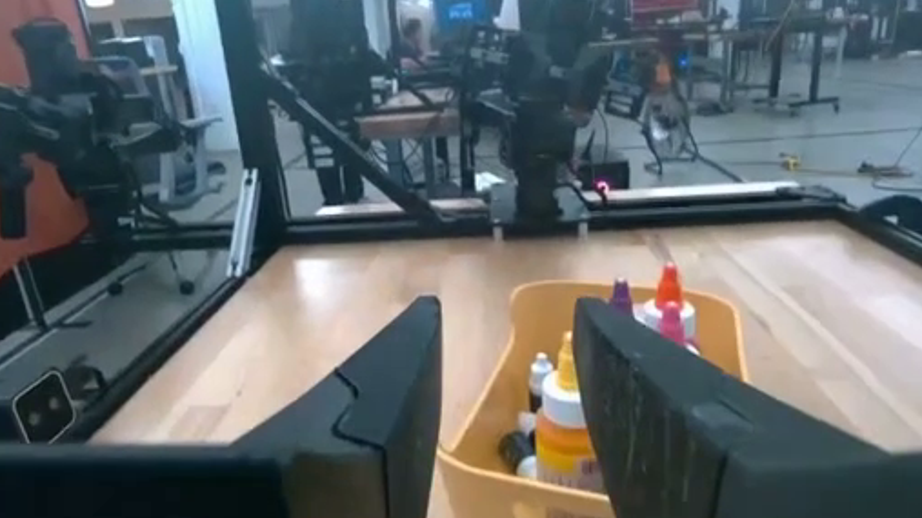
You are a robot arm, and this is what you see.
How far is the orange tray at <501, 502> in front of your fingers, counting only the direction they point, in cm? 9.3cm.
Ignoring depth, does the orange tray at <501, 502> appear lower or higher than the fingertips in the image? Lower.
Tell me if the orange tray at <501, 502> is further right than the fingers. Yes.
